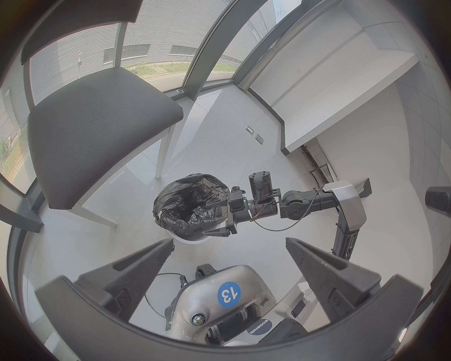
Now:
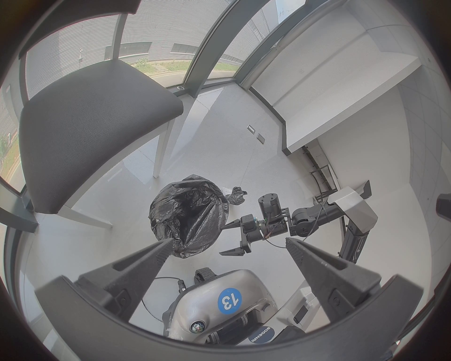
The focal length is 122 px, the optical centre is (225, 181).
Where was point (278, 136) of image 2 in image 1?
[277, 136]
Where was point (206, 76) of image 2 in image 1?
[205, 78]
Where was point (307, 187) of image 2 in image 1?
[307, 186]
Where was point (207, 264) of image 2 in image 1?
[208, 261]
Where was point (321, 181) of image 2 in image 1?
[321, 179]
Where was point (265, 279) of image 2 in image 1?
[264, 276]
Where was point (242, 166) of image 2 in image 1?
[241, 166]
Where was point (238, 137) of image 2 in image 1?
[236, 138]
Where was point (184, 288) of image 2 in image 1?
[185, 283]
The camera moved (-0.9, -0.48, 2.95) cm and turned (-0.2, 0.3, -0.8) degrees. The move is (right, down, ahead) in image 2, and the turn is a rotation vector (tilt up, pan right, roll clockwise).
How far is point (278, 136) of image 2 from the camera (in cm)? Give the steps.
In image 1: (277, 136)
Lens distortion: too large to triangulate
Depth ≈ 191.0 cm
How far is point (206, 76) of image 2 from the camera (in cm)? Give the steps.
In image 1: (205, 78)
Lens distortion: too large to triangulate
Depth ≈ 85.3 cm
